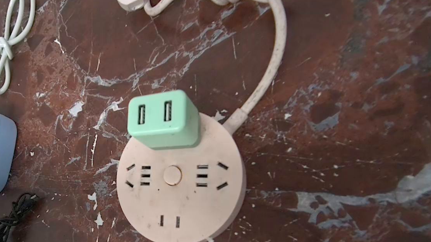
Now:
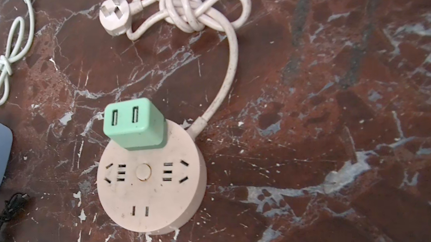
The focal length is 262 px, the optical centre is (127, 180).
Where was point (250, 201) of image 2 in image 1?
[301, 209]
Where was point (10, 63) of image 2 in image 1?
[10, 46]
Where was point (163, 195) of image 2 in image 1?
[197, 203]
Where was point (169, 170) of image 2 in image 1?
[204, 174]
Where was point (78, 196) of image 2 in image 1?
[93, 198]
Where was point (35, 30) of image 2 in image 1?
[36, 6]
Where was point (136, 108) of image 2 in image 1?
[168, 103]
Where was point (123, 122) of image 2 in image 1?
[152, 120]
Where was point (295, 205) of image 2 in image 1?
[358, 216]
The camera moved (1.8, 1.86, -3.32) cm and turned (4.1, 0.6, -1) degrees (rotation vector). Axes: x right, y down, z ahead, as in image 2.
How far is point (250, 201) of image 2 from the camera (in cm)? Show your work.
In image 1: (301, 209)
Lens distortion: small
With the camera's turn undone = (301, 209) rotated by (-4.1, -0.6, 1) degrees = (298, 231)
Parallax in x = 298 - 250 = 48 px
Pixels from centre = 298 - 127 = 171 px
Depth = (focal length * move right - pixels from centre * move ahead) / parallax = (262 * 1.8 - 171 * (-3.32)) / 48 = (471.6 - (-567.72)) / 48 = 1039.32 / 48 = 21.7 cm
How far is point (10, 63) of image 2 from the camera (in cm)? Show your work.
In image 1: (10, 46)
Lens distortion: small, but non-square pixels can throw off triangulation
Depth ~ 39.9 cm
